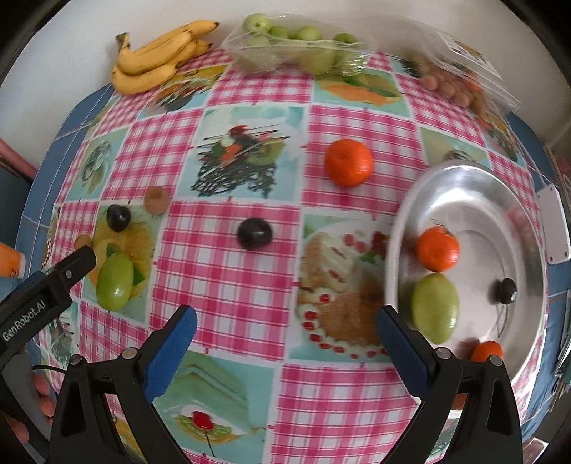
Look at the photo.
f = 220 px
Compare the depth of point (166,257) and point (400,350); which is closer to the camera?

point (400,350)

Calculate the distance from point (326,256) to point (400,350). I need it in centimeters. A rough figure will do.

10 cm

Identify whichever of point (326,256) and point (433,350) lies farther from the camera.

point (326,256)

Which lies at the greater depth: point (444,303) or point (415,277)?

point (415,277)

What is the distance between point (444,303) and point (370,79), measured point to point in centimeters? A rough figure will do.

28 cm

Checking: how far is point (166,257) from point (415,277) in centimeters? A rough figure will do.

21 cm

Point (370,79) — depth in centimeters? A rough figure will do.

21 cm

